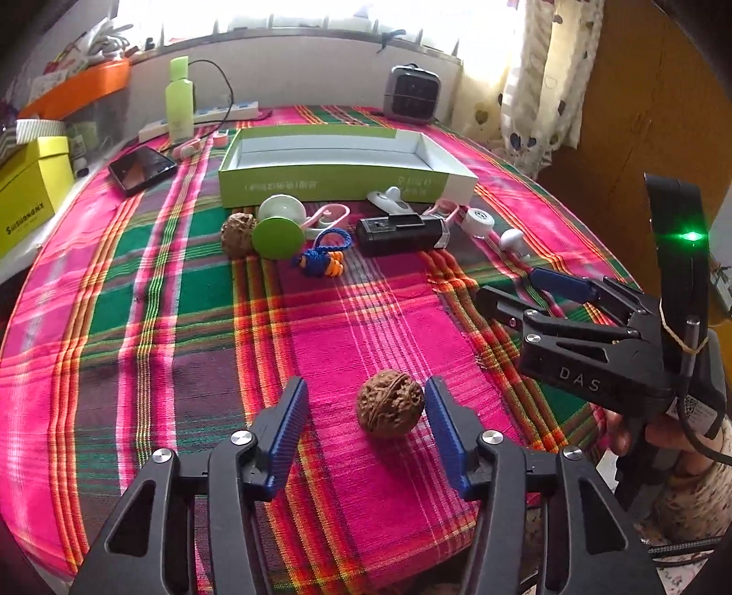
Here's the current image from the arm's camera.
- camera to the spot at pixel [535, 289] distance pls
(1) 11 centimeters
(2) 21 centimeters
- (2) 21 centimeters
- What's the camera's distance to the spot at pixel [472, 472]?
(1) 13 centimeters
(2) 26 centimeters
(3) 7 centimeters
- (3) 7 centimeters
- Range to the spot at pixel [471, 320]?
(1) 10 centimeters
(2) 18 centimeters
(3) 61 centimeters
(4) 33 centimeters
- (2) 18 centimeters
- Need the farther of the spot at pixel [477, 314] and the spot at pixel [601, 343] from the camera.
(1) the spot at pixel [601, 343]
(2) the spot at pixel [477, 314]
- (2) the spot at pixel [477, 314]
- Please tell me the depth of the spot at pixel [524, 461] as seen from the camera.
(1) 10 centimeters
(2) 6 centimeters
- (2) 6 centimeters
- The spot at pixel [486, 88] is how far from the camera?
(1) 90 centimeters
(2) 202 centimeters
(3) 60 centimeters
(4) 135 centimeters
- (3) 60 centimeters
